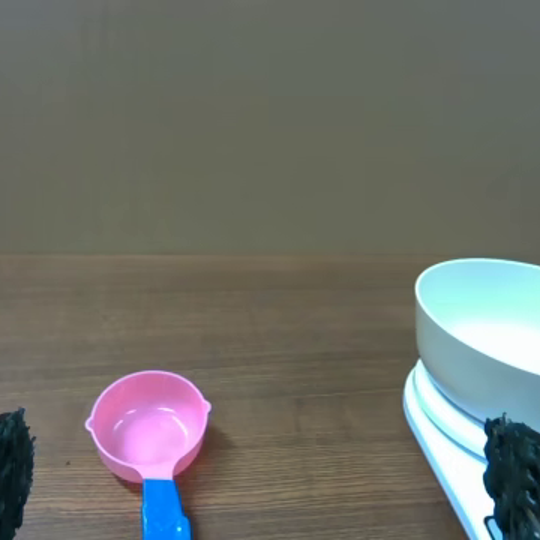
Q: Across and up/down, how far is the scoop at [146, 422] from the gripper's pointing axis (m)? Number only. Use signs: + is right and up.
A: -0.087, -0.175
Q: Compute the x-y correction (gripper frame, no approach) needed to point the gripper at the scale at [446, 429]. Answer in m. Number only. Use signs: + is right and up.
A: +0.118, -0.165
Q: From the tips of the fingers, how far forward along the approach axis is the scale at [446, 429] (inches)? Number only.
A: 6.8
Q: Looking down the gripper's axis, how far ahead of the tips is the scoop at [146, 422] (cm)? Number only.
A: 19.1
